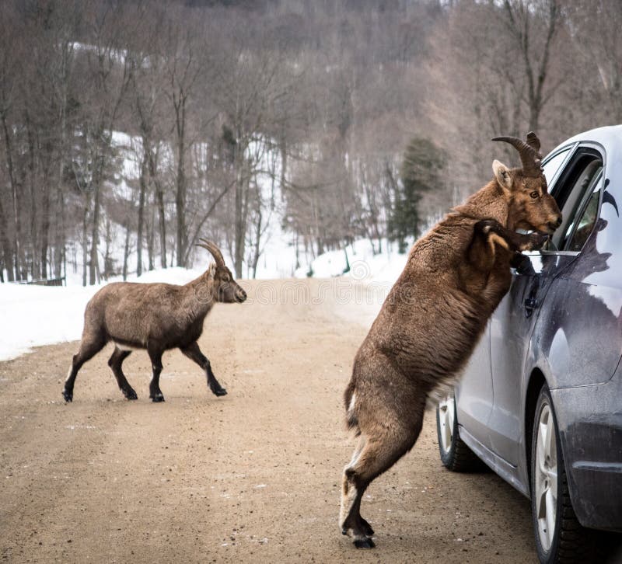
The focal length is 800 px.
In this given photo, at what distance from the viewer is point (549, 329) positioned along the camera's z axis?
153 inches

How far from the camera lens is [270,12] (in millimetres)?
75438

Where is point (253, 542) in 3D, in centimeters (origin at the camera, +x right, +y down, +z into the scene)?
(-34, 155, 480)

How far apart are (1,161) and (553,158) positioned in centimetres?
4607

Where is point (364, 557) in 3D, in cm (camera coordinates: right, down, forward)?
(30, 155, 453)

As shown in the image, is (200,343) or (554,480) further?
(200,343)

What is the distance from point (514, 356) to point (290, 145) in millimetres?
63530

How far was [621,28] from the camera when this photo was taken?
30.4 metres

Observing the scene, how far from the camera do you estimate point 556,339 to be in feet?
12.3

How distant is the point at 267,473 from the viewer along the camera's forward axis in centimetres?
649

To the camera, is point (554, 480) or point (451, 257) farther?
point (451, 257)

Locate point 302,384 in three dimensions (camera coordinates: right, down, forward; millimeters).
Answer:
(-121, 1392, 10875)

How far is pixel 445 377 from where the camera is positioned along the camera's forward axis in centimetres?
467

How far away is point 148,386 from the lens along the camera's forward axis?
11172 millimetres

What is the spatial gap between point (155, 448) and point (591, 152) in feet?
15.6

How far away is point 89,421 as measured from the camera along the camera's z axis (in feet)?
28.9

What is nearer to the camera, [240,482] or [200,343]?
[240,482]

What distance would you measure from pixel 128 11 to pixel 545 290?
44740mm

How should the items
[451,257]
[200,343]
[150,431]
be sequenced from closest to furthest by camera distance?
[451,257] → [150,431] → [200,343]

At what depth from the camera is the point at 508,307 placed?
491 cm

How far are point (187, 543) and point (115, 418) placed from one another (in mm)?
4443

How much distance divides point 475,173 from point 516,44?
8.88 metres

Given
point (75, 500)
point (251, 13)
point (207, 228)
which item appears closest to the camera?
point (75, 500)
